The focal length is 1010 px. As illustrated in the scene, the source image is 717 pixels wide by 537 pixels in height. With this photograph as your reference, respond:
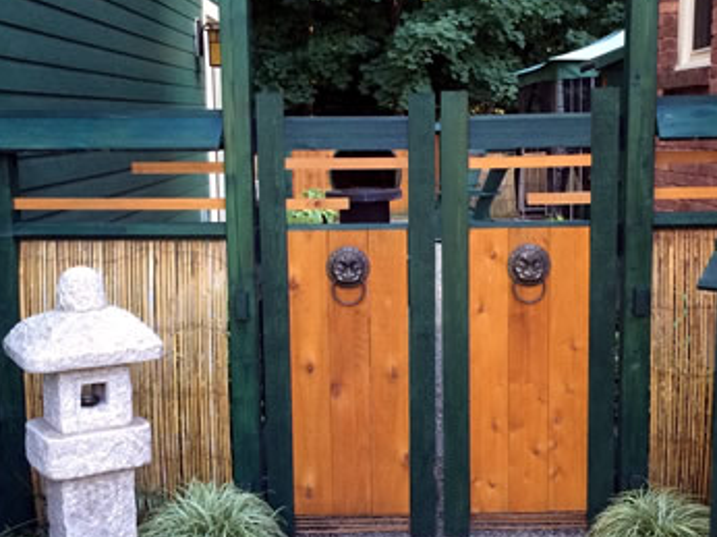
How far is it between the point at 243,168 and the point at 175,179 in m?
5.21

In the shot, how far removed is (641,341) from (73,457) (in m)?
2.46

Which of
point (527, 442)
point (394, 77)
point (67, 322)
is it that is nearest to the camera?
point (67, 322)

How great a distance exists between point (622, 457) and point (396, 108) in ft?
47.0

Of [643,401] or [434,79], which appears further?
[434,79]

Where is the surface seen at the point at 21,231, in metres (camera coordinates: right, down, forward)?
(-1.49, -0.16, 4.57)

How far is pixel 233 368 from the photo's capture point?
4578mm

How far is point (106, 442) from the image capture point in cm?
397

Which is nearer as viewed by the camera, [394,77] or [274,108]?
[274,108]

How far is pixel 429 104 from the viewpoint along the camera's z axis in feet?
14.3

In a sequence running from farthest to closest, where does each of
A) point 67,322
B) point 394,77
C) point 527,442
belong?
point 394,77, point 527,442, point 67,322

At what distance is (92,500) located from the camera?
13.2 feet

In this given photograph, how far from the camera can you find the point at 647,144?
4358 millimetres

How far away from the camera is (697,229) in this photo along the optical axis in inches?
175

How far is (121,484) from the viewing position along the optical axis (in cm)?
408

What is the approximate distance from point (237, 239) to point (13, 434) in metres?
1.35

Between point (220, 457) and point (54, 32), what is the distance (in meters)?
2.60

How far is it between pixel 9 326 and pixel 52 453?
2.98 ft

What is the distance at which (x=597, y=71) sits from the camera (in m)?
11.6

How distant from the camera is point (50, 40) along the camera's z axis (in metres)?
5.57

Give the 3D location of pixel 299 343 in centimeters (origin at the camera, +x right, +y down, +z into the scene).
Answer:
(-27, 34, 461)

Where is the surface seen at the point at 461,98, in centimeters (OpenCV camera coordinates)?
(44, -73, 432)

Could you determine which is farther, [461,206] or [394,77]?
[394,77]
